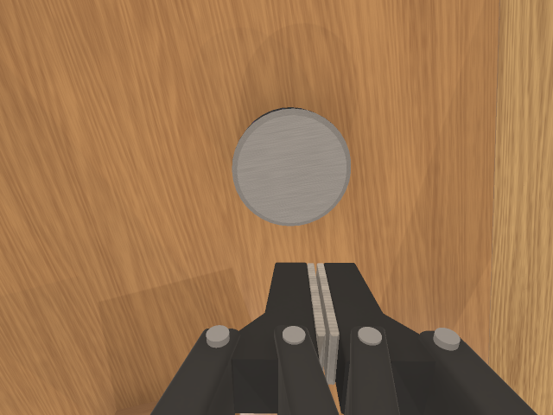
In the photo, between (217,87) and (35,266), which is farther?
(35,266)

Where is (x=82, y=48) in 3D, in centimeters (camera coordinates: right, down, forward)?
(-13.8, -11.3, 23.4)

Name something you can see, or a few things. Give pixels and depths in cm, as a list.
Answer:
- can [291,167]: 22.9 cm

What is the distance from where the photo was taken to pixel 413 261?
294 mm

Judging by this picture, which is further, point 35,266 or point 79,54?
point 35,266

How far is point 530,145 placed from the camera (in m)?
0.88

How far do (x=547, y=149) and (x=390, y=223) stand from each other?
89.1cm

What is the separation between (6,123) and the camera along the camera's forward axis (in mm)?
249

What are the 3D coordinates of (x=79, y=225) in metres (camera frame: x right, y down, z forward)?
(-0.167, 0.015, 0.277)

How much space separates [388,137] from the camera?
0.26 metres

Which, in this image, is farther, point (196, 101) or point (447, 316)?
point (447, 316)

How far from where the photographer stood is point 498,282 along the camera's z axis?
40.06 inches

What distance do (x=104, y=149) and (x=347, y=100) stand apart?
0.630ft

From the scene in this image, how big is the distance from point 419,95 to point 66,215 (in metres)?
0.30

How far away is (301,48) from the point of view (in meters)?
0.24

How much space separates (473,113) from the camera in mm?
253

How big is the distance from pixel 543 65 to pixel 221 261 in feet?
3.20

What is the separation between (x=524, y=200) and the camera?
3.056 ft
